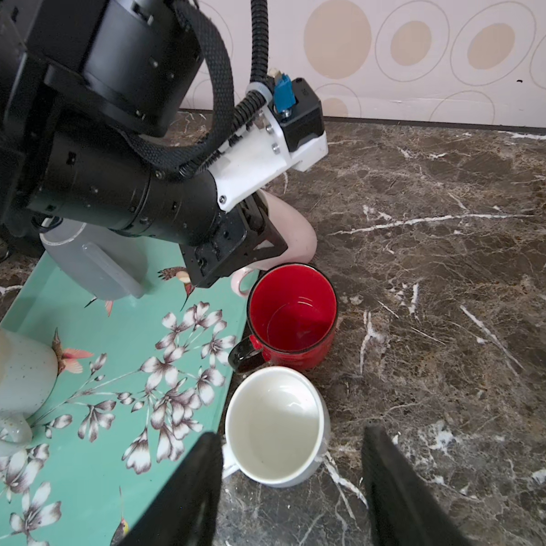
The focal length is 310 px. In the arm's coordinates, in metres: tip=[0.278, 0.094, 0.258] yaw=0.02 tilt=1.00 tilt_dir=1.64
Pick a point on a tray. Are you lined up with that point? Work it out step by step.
Tray: at (70, 492)
Going straight down, the gripper lands at: (309, 457)
Offset right in the image: about -0.244 m
Offset up in the image: about -0.029 m
Image right, in the arm's axes = (cos(yaw), sin(yaw)) = (cos(0.02), sin(0.02)) = (1.000, 0.020)
Image up, in the arm's axes = (-sin(yaw), cos(yaw)) = (-0.020, 1.000)
Move = offset right * image right + offset up * image up = -0.244 * (1.000, 0.020) + (-0.029) * (-0.020, 1.000) = (-0.243, -0.034) m
New position = tip + move = (0.278, 0.094) + (-0.243, -0.034) = (0.035, 0.060) m
Length of the move = sqrt((-0.243)^2 + (-0.034)^2) = 0.245 m
Lined up (within 0.02 m)? 0.245 >= 0.02, so no
